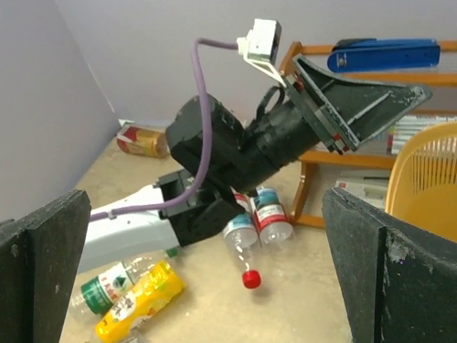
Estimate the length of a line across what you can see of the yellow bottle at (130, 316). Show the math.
Real size: about 5.9 cm
Endpoints: (117, 301), (139, 326)
Apparent size = sqrt((139 - 117)^2 + (326 - 301)^2) = 33 px
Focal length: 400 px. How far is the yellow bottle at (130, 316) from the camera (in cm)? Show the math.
Distance from the camera = focal length * real size / apparent size = 400 * 5.9 / 33 = 71.5 cm
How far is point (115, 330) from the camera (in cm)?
68.0
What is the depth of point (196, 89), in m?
1.017
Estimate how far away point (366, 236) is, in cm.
10.9
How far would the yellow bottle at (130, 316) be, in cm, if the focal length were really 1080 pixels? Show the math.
Distance from the camera = focal length * real size / apparent size = 1080 * 5.9 / 33 = 193.1 cm
